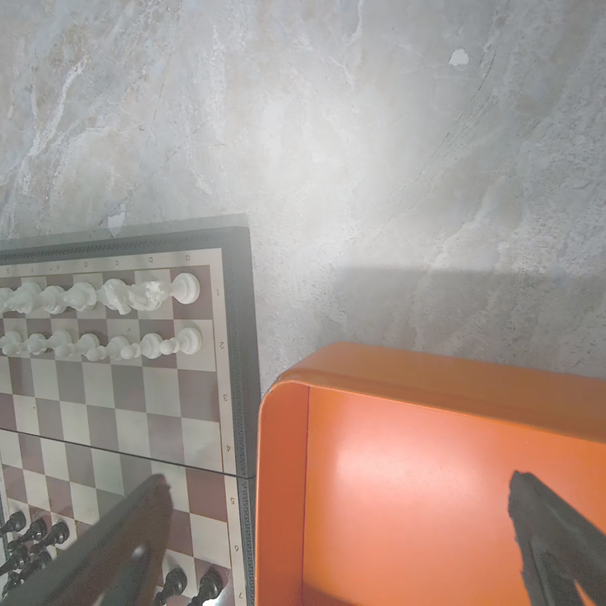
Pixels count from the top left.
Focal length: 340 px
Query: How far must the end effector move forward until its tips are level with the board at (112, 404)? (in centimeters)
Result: Roughly 13.0 cm
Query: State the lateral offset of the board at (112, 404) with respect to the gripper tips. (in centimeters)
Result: Left by 16.2 cm
